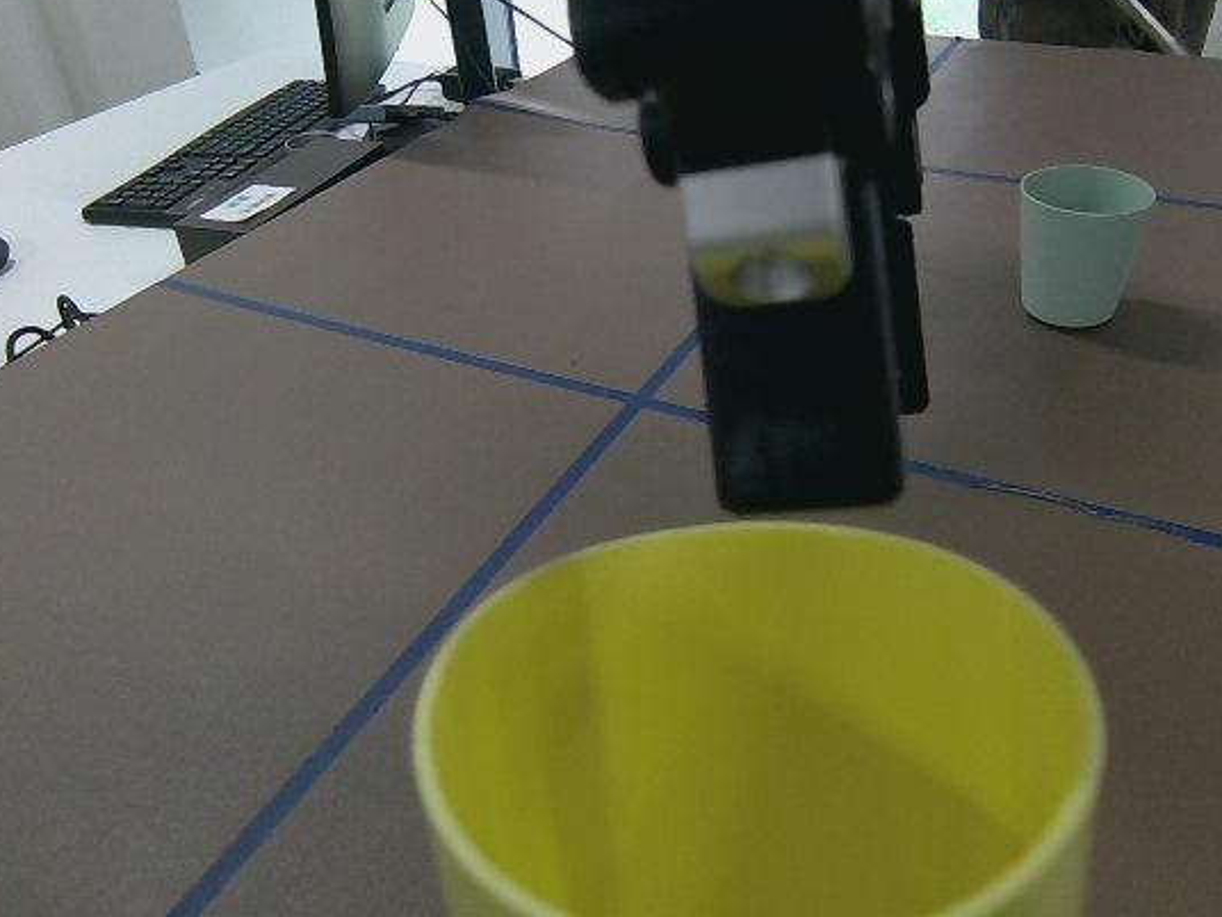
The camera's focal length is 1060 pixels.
The green cup at x=1084, y=211 is staying where it is; to get the keyboard at x=245, y=142 there, must it go farther from the camera or closer to it? Closer
To reach the green cup at x=1084, y=211, which is stationary, would the yellow cup at x=751, y=717 move closer to the camera or farther from the camera? Farther
Looking at the gripper camera image, is the green cup at x=1084, y=211 wider than 4 inches? Nope
With the yellow cup at x=751, y=717 as the goal, is the required motion of the keyboard at x=245, y=142 to the left or to the right in the image? Right
In the picture, is the keyboard at x=245, y=142 further left or further right than the green cup at x=1084, y=211? Left
Tell me whether the keyboard at x=245, y=142 needs to go down or up in the image to reach the yellow cup at x=751, y=717. Down
Down or up in the picture: which way must the yellow cup at x=751, y=717 go to end up at the green cup at x=1084, y=211? Up
